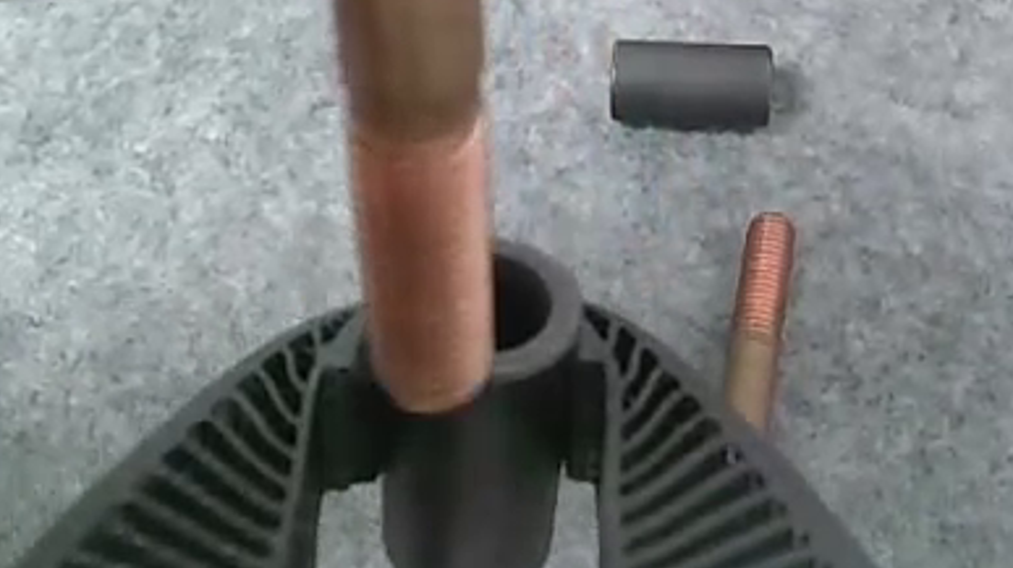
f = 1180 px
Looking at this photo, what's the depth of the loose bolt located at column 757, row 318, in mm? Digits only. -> 230
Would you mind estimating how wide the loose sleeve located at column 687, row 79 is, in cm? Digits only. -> 1.9
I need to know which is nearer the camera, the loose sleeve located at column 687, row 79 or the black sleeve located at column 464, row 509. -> black sleeve
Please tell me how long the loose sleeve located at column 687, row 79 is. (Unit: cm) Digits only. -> 3.4
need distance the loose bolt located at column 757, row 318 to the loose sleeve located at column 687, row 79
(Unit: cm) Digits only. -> 5.3
